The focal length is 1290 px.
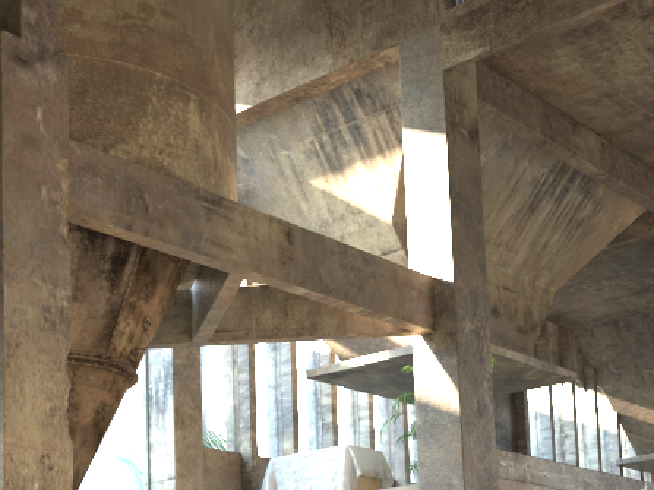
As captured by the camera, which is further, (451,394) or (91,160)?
(451,394)

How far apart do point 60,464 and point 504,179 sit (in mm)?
11120

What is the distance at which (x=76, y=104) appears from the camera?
1196cm

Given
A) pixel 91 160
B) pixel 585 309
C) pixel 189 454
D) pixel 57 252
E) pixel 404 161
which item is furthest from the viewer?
pixel 585 309

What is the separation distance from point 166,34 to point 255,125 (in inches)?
224

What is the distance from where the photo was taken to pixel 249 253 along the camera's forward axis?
12805mm

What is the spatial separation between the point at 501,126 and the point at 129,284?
7.46 m

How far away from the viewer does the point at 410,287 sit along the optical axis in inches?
588

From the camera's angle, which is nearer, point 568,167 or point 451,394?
point 451,394

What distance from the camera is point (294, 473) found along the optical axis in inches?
681

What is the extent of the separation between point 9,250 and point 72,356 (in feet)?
10.4

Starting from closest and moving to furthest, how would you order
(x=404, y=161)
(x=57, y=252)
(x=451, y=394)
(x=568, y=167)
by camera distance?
(x=57, y=252) < (x=451, y=394) < (x=404, y=161) < (x=568, y=167)

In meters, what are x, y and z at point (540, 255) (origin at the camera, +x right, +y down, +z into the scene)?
(3.26, 0.20, 20.49)

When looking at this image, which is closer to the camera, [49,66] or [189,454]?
[49,66]

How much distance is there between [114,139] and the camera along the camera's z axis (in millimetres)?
12013

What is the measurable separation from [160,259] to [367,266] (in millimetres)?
2538

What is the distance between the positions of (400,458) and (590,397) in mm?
7280

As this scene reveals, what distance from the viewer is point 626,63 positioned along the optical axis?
57.3 ft

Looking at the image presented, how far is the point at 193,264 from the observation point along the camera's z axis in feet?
47.4

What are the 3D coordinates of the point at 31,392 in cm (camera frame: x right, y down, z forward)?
(-211, 102, 909)

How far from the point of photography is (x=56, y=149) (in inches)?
390

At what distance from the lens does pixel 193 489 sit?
1749 centimetres

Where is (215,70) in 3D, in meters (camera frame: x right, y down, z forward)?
(-1.12, -1.69, 13.37)
